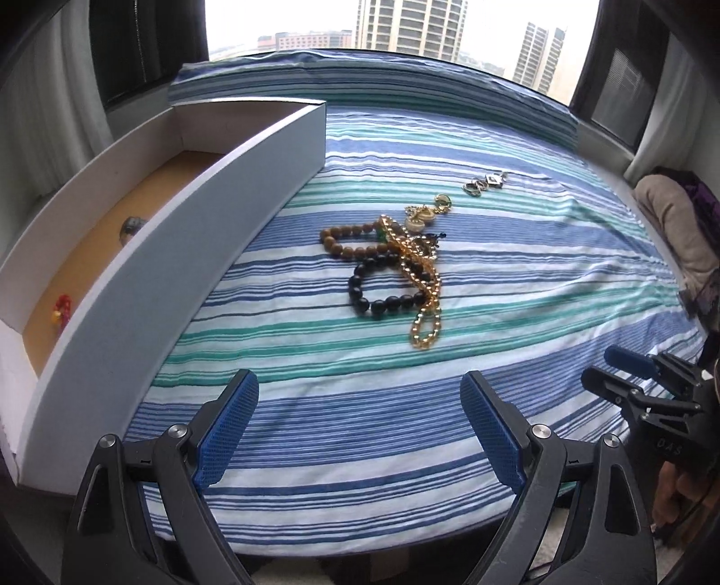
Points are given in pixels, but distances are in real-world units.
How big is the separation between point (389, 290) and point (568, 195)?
0.457 m

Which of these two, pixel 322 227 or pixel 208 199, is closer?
pixel 208 199

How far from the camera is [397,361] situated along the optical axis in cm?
21.6

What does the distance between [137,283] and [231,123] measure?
315 millimetres

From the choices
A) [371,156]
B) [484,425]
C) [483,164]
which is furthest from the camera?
[483,164]

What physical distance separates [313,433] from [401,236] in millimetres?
203

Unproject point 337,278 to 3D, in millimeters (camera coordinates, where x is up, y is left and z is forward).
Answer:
(19, 18, 257)

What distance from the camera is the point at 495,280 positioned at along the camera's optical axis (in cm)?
27.3

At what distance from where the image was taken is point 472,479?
16.4 centimetres

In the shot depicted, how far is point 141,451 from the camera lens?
0.057m

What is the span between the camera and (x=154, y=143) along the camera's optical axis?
1.074 ft

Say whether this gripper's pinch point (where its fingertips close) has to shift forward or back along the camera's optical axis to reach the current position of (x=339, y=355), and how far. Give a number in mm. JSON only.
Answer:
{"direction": "forward", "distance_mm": 85}

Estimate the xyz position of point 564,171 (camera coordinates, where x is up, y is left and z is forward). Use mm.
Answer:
(319, -519, 499)

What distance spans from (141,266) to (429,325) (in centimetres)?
23.1

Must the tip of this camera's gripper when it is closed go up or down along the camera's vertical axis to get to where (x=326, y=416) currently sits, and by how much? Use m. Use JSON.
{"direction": "down", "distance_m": 0.050}

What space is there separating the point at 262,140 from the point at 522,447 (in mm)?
279

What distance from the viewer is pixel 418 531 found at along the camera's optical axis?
141 mm

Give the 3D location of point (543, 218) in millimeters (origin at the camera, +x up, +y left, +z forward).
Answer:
(126, -294, 356)

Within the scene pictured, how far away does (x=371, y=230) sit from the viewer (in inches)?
11.29

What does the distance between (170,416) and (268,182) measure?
0.238 metres

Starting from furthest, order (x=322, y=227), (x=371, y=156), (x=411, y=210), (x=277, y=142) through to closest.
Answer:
(x=371, y=156) > (x=411, y=210) > (x=322, y=227) > (x=277, y=142)

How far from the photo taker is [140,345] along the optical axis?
0.161 m

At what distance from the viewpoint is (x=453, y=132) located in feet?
1.630

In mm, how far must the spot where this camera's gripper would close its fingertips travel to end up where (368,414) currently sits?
78

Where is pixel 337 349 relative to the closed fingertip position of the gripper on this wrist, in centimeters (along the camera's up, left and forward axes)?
(-0.6, 1.6, 8.8)

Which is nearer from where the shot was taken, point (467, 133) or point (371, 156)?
point (371, 156)

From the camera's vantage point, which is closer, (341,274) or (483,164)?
(341,274)
